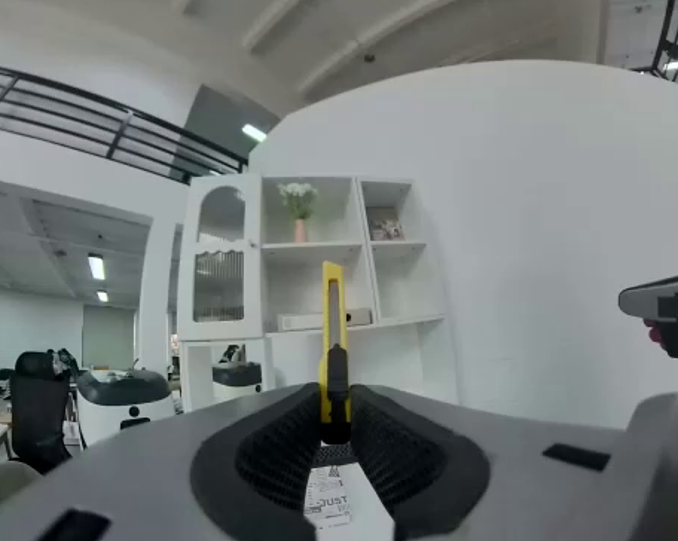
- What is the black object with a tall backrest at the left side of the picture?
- It is an office chair.
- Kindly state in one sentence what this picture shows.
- The picture shows a robotic or hand-held gripper grasping a yellow utility knife in front of a white shelving unit in an indoor space.
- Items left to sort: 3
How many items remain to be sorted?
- There are 3 items left to sort.
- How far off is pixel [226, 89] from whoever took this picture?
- approximately 287.3 centimeters
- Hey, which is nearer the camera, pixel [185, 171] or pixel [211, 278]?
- pixel [211, 278]
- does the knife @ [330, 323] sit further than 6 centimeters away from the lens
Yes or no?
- yes
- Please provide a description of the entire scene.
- A gripper with black fingers holds a yellow utility knife upright in the foreground. Behind it stands a white shelving unit with a glass-paned door and a vase of white flowers, set against a white wall. To the left, there is an office area with a black chair and ceiling lights, beneath an upper level with a dark railing.
